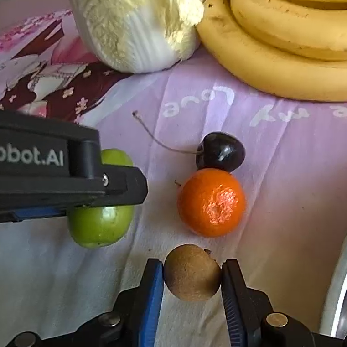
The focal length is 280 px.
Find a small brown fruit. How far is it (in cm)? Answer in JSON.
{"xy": [192, 272], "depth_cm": 11.3}
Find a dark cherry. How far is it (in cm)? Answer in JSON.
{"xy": [220, 151], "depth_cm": 16.1}
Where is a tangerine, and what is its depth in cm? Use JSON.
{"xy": [211, 201], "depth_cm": 14.4}
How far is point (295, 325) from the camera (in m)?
0.076
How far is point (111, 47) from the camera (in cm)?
20.4
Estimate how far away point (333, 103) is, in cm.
18.8
